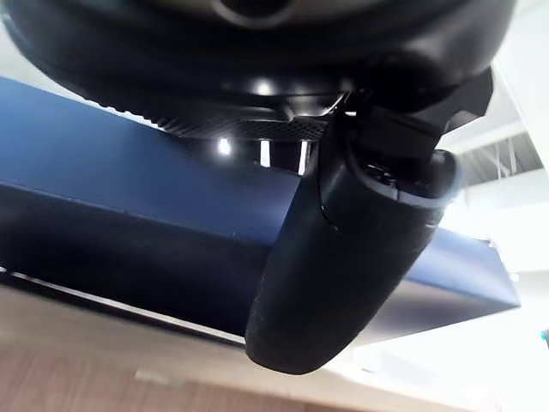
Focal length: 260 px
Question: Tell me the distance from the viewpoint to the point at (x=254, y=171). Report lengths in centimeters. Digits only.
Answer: 9.4

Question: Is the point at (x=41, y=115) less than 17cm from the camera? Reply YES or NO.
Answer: YES

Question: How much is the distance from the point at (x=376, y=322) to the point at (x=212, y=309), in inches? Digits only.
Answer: 3.5

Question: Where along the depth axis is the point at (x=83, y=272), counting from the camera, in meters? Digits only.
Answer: 0.104

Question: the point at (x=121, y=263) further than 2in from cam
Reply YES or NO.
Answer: YES

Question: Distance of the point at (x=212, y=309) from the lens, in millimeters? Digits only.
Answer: 119

